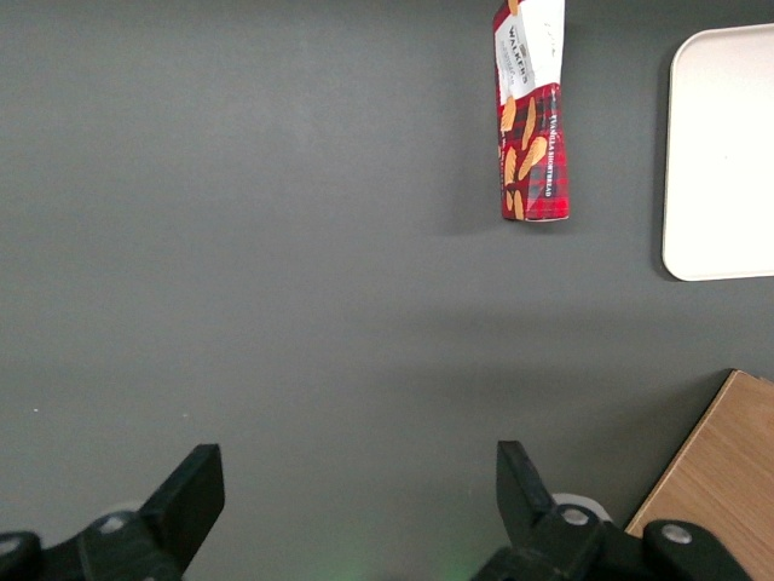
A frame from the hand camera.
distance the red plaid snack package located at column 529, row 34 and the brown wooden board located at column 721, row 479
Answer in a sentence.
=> My estimate is 20.1 inches.
